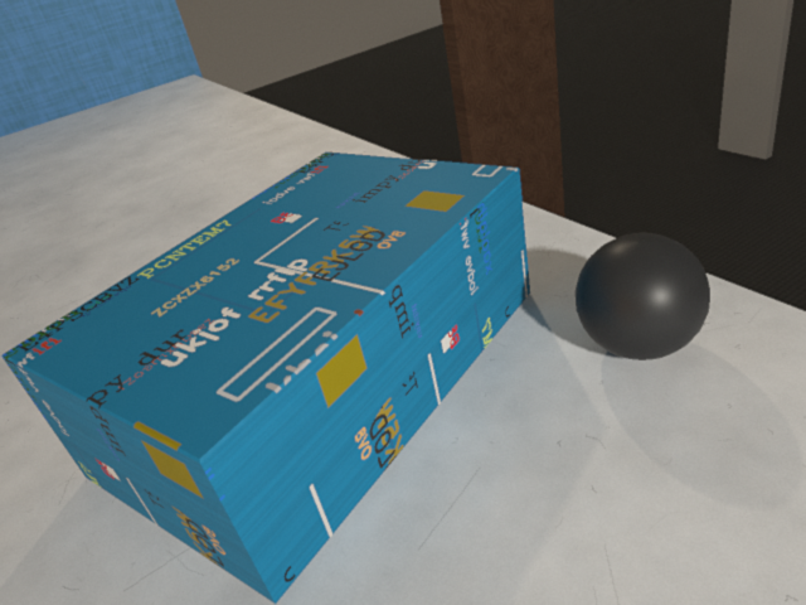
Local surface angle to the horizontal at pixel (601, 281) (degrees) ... 50°
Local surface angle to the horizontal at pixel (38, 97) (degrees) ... 90°
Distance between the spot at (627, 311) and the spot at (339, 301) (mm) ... 118mm
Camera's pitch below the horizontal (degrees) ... 33°
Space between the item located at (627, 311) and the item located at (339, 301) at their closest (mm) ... 39mm
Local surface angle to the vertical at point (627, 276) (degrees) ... 52°
